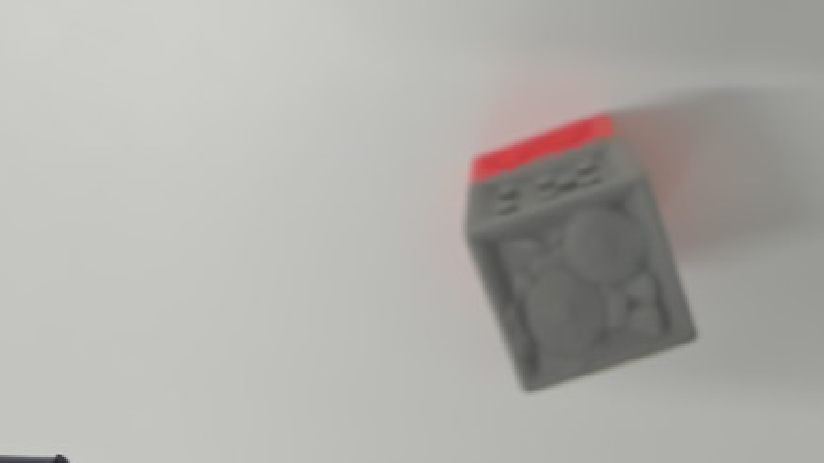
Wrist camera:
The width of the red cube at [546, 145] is 5 cm.
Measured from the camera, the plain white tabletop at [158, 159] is 38 cm away.
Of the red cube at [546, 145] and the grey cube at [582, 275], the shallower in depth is the grey cube.
